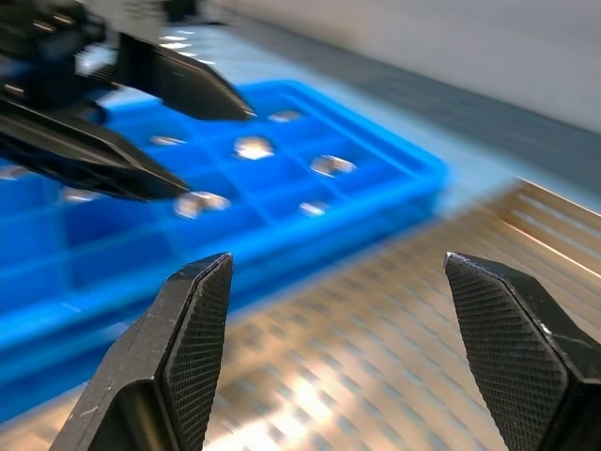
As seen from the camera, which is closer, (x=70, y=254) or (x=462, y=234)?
(x=70, y=254)

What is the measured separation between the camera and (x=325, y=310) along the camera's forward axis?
8.41 inches

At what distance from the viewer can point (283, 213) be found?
24.7 cm

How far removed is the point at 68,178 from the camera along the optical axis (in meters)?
0.142

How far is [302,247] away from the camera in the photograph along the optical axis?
0.219 meters

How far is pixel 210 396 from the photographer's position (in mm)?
78

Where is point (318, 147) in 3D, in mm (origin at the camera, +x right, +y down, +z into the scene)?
(22, -67, 324)

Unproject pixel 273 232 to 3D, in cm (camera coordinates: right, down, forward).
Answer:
(-1.1, 0.4, 20.5)

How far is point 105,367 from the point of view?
0.062 meters

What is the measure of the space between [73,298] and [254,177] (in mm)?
151

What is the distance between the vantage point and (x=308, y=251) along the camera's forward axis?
22.3 centimetres

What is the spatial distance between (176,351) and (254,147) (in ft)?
0.884

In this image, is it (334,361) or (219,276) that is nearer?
(219,276)

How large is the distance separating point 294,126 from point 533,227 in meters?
0.217

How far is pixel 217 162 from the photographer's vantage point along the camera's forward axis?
30.7 centimetres

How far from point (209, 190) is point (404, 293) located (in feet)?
0.493

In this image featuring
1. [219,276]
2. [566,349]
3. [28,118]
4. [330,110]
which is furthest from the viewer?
[330,110]

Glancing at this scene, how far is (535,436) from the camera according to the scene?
0.065 metres

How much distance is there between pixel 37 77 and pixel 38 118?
0.024m

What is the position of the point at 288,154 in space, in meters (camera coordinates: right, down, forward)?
(-0.004, -0.057, 0.302)

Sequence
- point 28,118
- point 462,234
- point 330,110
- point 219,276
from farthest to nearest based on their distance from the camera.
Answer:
point 330,110, point 462,234, point 28,118, point 219,276

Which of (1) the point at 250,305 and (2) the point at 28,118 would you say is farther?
(1) the point at 250,305

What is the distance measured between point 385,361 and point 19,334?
17.2 centimetres
